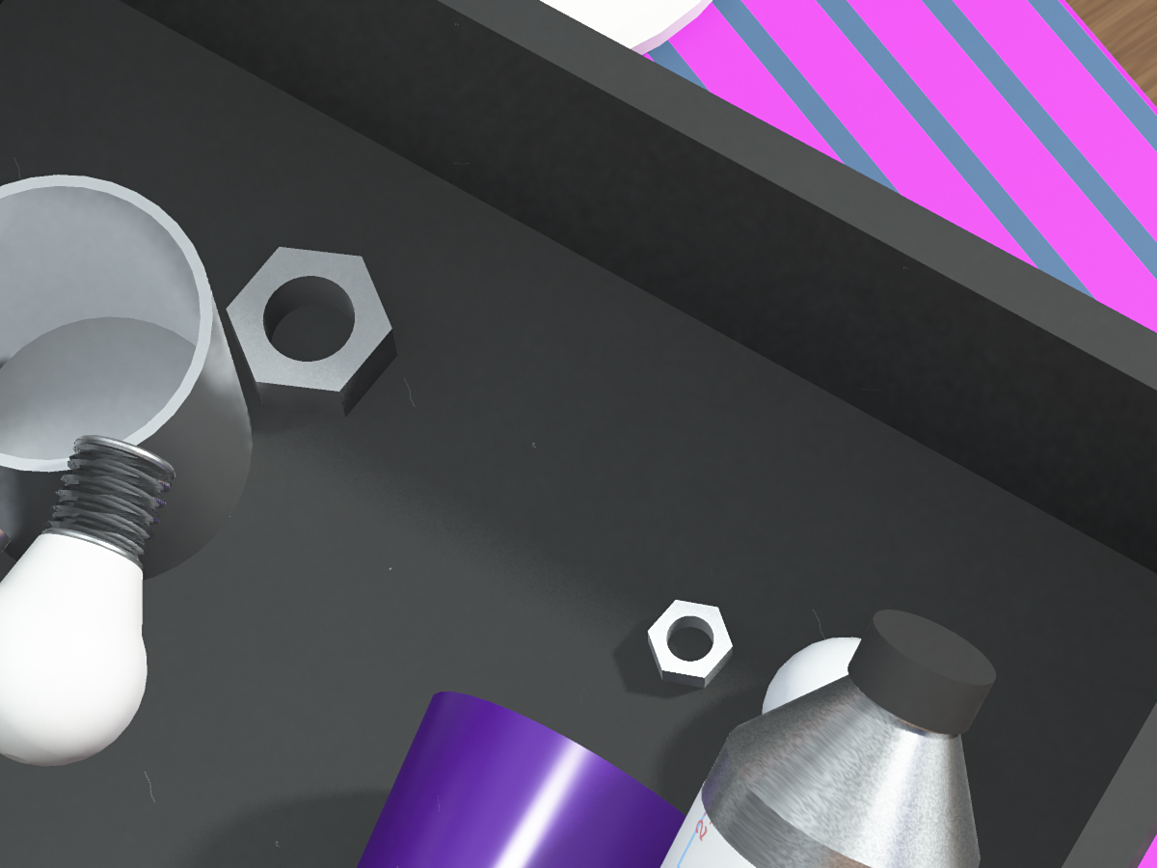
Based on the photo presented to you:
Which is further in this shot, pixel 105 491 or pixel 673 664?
pixel 673 664

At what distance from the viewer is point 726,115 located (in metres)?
0.926

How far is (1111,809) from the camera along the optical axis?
2.842ft

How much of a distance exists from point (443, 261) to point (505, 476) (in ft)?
0.210

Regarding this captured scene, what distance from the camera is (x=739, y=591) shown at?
39.68 inches

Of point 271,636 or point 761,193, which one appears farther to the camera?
point 271,636

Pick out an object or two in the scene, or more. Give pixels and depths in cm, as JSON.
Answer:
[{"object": "nut", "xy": [292, 291], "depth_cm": 102.6}]

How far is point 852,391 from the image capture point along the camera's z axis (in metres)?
1.015

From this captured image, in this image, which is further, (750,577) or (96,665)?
(750,577)

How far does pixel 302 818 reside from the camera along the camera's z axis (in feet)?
3.249

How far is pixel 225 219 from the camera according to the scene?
1047 millimetres

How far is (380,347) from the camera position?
1015 mm

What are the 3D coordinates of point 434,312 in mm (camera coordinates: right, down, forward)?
(-39, -33, 1036)

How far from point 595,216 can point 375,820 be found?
0.549 ft

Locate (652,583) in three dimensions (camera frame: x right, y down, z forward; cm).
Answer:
(1.9, 3.9, 100.9)

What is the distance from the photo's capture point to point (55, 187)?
0.951m

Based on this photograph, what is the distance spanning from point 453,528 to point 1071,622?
0.164 metres

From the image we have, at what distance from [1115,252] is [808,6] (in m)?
0.110
